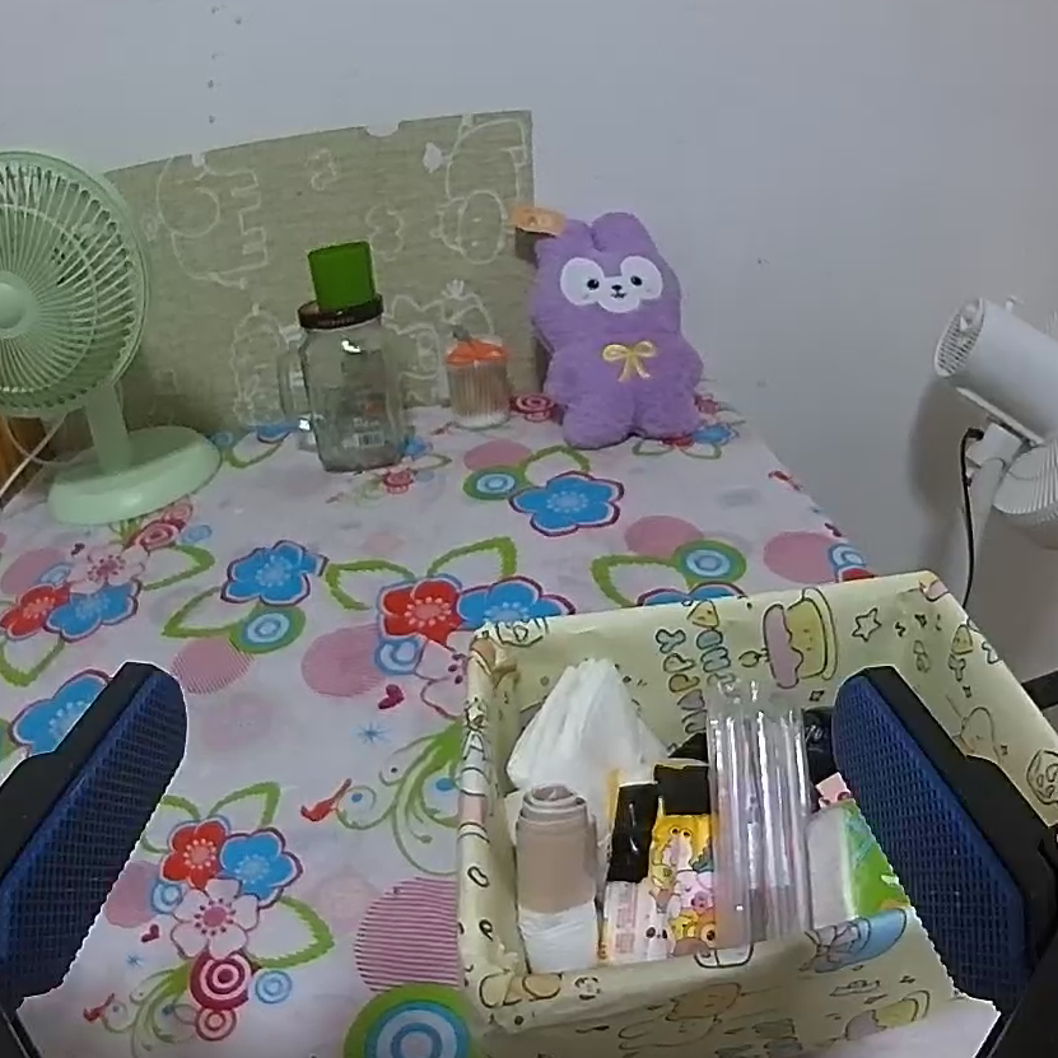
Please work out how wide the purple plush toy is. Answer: 120 millimeters
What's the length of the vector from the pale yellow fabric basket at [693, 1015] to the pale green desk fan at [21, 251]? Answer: 581 millimeters
